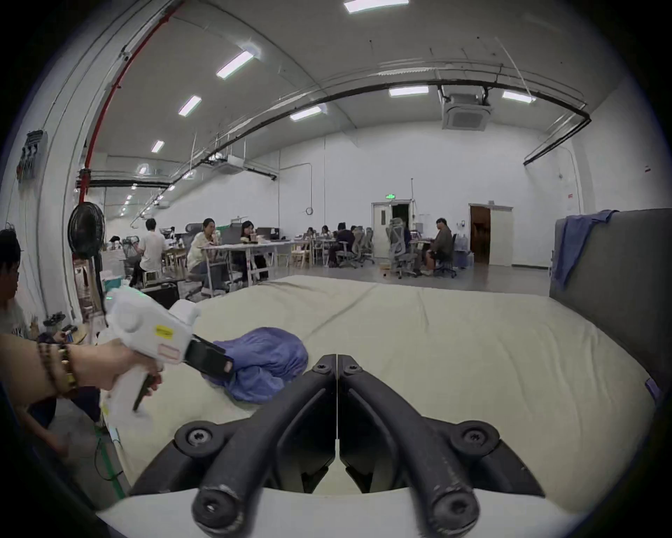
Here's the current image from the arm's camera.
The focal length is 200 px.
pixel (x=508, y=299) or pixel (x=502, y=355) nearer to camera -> When pixel (x=508, y=299) and pixel (x=502, y=355) are compared by distance to the camera, the closer is pixel (x=502, y=355).
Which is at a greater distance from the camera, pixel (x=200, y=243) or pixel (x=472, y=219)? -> In terms of distance to the camera, between pixel (x=200, y=243) and pixel (x=472, y=219) the larger belongs to pixel (x=472, y=219).
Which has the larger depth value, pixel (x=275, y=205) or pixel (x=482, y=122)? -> Measured from the camera, the farther of pixel (x=275, y=205) and pixel (x=482, y=122) is pixel (x=275, y=205).
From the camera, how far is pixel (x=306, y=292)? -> Measured from the camera, pixel (x=306, y=292) is 1.10 metres away.
